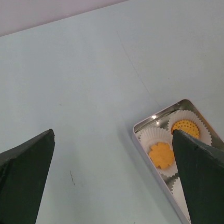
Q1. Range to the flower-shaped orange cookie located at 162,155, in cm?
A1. That's 33.8 cm.

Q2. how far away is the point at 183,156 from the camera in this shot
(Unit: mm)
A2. I'd say 125 mm.

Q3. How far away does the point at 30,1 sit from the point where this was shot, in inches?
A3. Estimated at 17.5 in.

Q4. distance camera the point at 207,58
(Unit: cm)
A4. It's roughly 43.1 cm from the lens.

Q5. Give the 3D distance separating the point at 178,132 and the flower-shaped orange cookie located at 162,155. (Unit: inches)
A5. They're about 8.4 in apart.

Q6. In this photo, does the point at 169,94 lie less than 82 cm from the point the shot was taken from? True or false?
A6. True.

